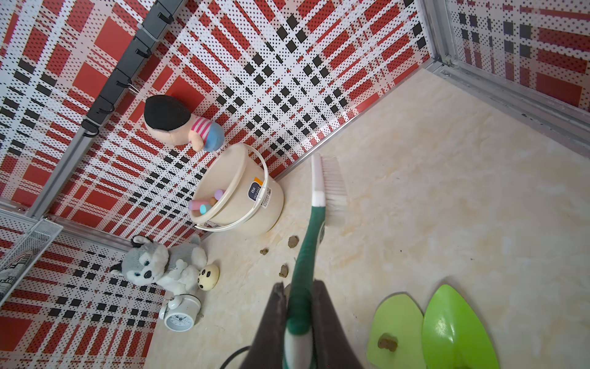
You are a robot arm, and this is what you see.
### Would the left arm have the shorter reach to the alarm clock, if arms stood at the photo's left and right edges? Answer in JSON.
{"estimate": "yes"}

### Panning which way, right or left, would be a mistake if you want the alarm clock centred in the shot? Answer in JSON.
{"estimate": "right"}

